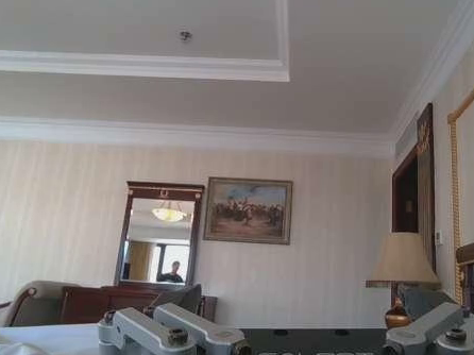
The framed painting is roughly 0.78 m across.
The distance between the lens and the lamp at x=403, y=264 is 2.36 m.
